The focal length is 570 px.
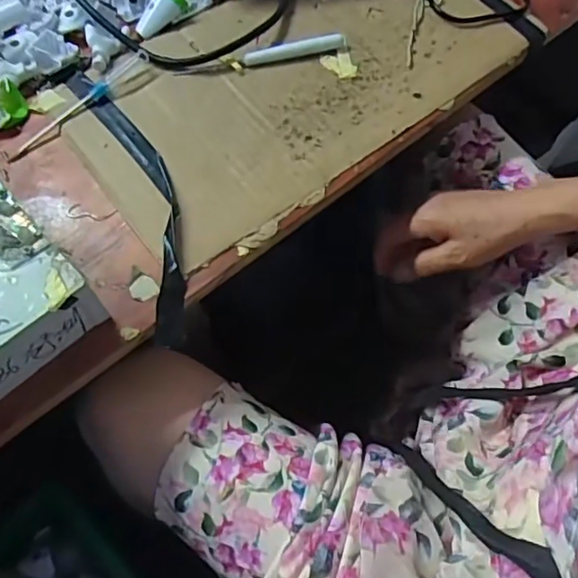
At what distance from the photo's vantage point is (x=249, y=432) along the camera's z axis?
39.0cm

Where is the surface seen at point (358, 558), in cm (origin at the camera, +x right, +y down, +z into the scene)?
(4.1, 15.9, 33.6)

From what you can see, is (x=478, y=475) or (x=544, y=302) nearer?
(x=478, y=475)

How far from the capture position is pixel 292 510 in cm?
36.2

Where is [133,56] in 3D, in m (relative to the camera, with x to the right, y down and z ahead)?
(-0.117, -0.175, 0.428)

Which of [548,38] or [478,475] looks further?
[548,38]

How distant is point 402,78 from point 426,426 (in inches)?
11.28

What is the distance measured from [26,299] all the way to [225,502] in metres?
0.174

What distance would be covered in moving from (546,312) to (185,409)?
11.28 inches

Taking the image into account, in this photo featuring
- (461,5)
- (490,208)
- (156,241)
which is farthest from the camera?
(461,5)

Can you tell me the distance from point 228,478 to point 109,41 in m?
0.337

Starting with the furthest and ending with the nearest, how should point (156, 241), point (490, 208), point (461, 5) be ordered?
1. point (461, 5)
2. point (490, 208)
3. point (156, 241)

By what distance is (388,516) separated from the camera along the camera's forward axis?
35.7 centimetres

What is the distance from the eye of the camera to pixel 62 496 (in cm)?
52.6

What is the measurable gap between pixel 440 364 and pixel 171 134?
319mm

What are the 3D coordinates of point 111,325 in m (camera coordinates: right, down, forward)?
(-0.112, 0.023, 0.360)

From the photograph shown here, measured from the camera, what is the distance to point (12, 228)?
1.070 feet

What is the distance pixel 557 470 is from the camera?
11.13 inches

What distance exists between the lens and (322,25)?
46.4cm

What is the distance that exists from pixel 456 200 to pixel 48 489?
0.441 meters

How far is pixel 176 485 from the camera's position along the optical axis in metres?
0.375

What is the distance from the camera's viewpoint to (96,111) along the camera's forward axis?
41.8 cm

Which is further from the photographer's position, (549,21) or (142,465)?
(549,21)
